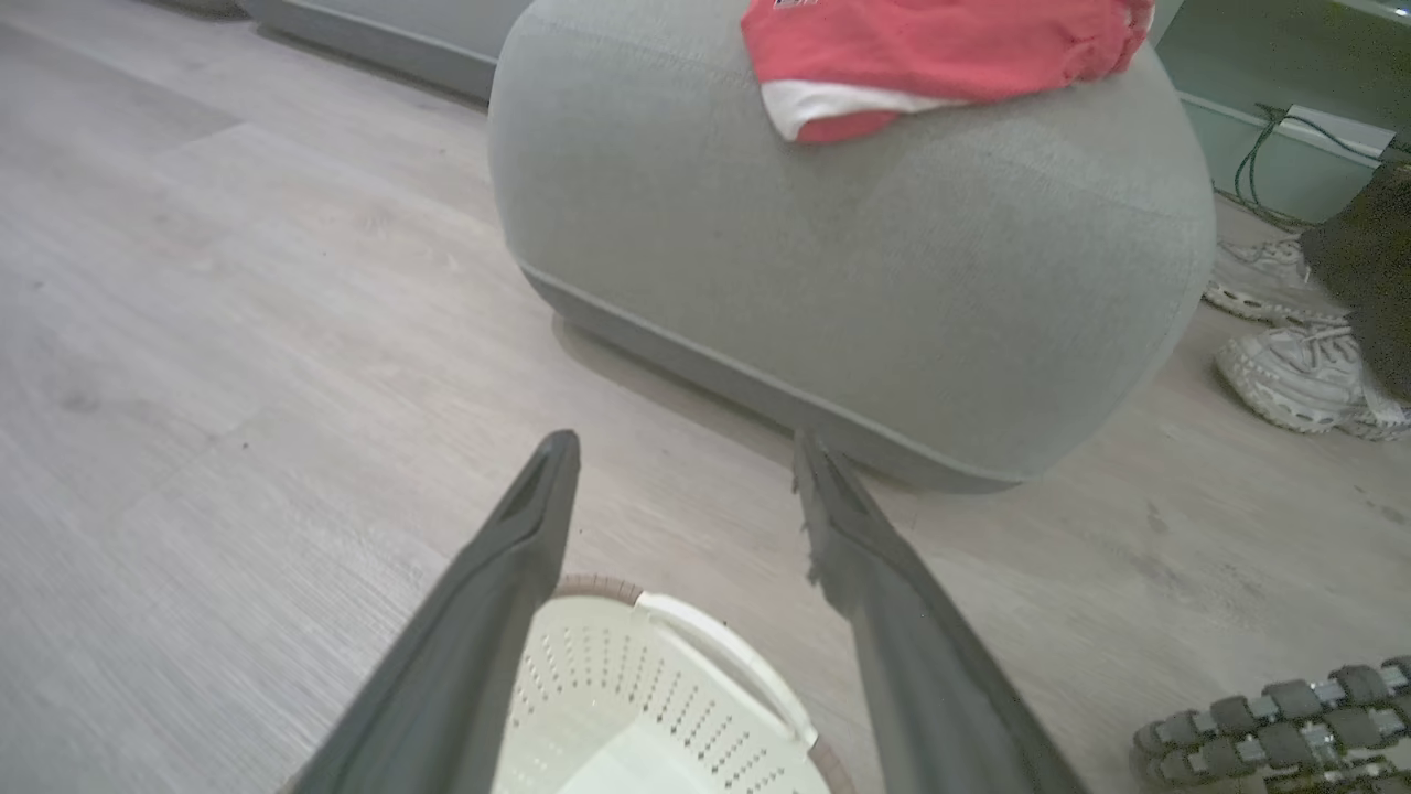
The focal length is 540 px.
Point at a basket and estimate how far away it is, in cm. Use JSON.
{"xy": [661, 705], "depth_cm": 37.6}
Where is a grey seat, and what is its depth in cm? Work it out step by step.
Position in the image: (848, 275)
Opposite edges: (498, 208), (1205, 284)
Apparent size = √((1205 − 498)² + (284 − 208)²) = 711 px
Real size ≈ 56.7 cm
Depth = focal length × real size ÷ apparent size = 540 × 56.7 ÷ 711 = 43.1 cm
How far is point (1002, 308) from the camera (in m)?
0.363
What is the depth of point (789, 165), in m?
0.372
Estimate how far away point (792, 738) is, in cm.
27.9
